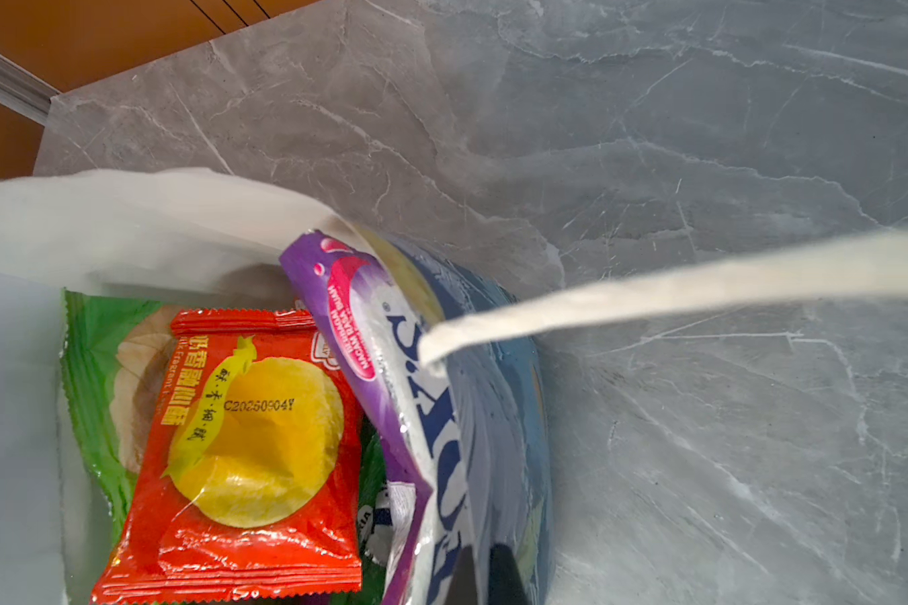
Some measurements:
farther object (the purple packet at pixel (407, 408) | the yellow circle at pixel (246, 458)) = yellow circle
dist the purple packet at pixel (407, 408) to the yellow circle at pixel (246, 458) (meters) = 0.085
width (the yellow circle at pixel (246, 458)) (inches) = 1.8
